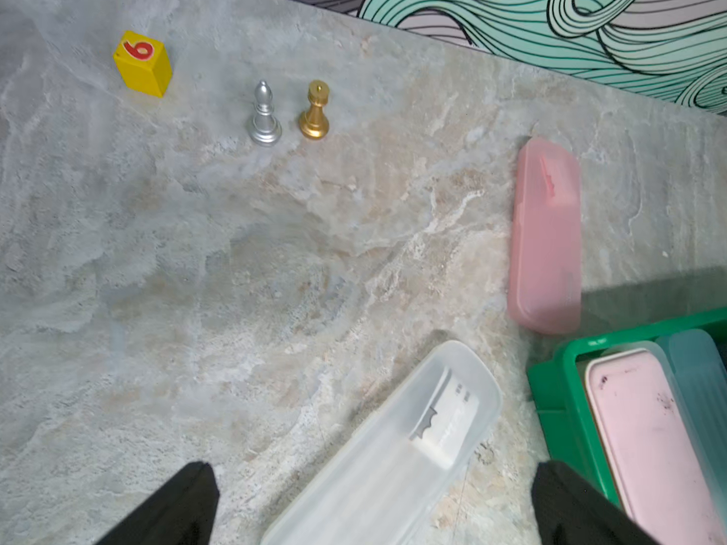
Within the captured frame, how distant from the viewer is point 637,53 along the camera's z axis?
46.5 centimetres

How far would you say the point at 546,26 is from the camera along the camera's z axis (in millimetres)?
432

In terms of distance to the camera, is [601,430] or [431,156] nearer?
[601,430]

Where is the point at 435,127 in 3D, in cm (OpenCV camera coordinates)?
(8.0, -14.8, 37.0)

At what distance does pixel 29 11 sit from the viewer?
0.984 ft

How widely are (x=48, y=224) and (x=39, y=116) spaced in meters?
0.09

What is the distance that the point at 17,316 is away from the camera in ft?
0.75

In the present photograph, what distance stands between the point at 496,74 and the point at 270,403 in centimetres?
44.5

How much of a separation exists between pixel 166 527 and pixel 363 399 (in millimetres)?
199

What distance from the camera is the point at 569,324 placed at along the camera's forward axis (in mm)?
324

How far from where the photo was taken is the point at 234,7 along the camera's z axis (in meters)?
0.35

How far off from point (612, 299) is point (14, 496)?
511mm

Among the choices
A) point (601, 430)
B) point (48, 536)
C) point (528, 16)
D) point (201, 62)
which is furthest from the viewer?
point (528, 16)

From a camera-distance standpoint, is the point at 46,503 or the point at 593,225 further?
the point at 593,225

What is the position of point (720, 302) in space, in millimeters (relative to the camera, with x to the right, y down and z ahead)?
(444, 35, 395)

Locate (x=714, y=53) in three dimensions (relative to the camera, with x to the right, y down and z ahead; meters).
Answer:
(0.503, -0.293, 0.469)

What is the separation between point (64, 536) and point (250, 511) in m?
0.10

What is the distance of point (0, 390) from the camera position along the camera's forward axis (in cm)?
21.3

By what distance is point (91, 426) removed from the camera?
0.714 ft

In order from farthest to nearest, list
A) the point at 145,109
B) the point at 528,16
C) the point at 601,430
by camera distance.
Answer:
the point at 528,16 → the point at 145,109 → the point at 601,430

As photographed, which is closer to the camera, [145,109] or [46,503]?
[46,503]

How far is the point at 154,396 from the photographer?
0.756ft

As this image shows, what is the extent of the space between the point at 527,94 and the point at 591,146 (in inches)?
4.17
